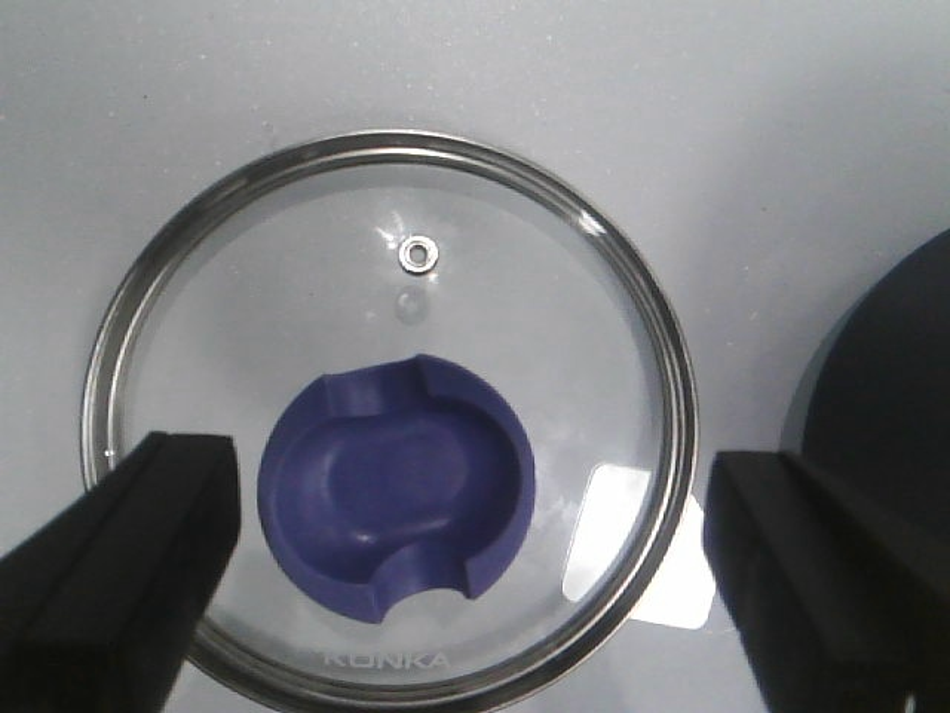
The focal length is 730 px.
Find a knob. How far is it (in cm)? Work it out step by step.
Pixel: (397, 490)
Edges: (261, 521), (532, 453)
Apparent size = √((532 − 261)² + (521 − 453)²) = 279 px
Physical size ≈ 6.1 cm
Distance = focal length × physical size ÷ apparent size = 730 × 6.1 ÷ 279 = 16.0 cm
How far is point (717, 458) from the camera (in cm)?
10.3
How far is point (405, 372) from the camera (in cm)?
16.3
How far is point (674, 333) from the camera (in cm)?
21.0
